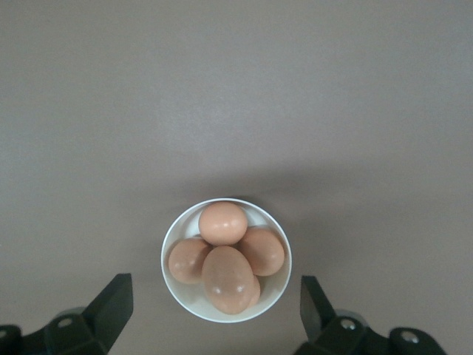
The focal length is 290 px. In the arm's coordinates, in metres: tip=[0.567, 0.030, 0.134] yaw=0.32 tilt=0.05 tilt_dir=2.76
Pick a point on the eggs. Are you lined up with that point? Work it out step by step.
Eggs: at (223, 222)
Where the gripper would land: (229, 237)
Offset right in the picture ≈ -0.005 m
Offset up in the picture ≈ 0.013 m
Picture right, in the arm's axes = (cos(yaw), sin(yaw)) = (cos(0.32), sin(0.32)) = (0.949, 0.315)
Picture up, in the arm's axes = (-sin(yaw), cos(yaw)) = (-0.315, 0.949)
Move = offset right * picture right + offset up * picture up = -0.005 * (0.949, 0.315) + 0.013 * (-0.315, 0.949) = (-0.009, 0.011) m
Goal = tip + move = (0.567, 0.030) + (-0.009, 0.011) = (0.558, 0.041) m
Distance to move = sqrt((-0.009)^2 + 0.011^2) = 0.014 m
Lined up (within 0.02 m)? 0.014 < 0.02, so yes
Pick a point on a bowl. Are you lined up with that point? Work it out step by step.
Bowl: at (171, 284)
Where the gripper would land: (229, 237)
Offset right in the picture ≈ -0.055 m
Offset up in the picture ≈ -0.047 m
Picture right, in the arm's axes = (cos(yaw), sin(yaw)) = (cos(0.32), sin(0.32)) = (0.949, 0.315)
Picture up, in the arm's axes = (-sin(yaw), cos(yaw)) = (-0.315, 0.949)
Move = offset right * picture right + offset up * picture up = -0.055 * (0.949, 0.315) + (-0.047) * (-0.315, 0.949) = (-0.037, -0.062) m
Goal = tip + move = (0.567, 0.030) + (-0.037, -0.062) = (0.530, -0.032) m
Distance to move = sqrt((-0.037)^2 + (-0.062)^2) = 0.072 m
Lined up (within 0.02 m)? 0.072 >= 0.02, so no
